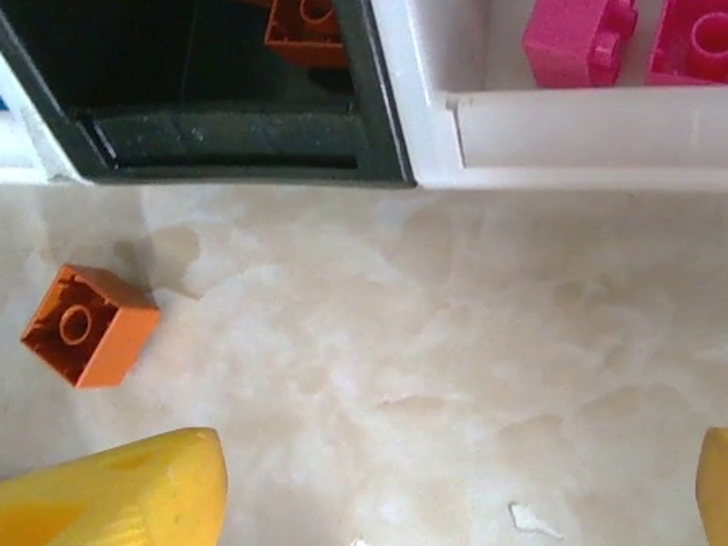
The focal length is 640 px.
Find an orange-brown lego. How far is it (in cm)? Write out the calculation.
Position in the image: (91, 325)
Opposite edges: (62, 376), (119, 277)
Size in the image = √((119 − 62)² + (376 − 277)²) = 114 px
Physical size ≈ 3.7 cm
Depth = focal length × physical size / size in the image = 640 × 3.7 / 114 = 20.8 cm
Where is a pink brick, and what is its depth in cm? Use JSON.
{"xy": [579, 33], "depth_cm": 17.4}
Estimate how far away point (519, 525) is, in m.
0.186
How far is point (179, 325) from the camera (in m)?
0.231
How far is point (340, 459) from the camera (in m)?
0.205
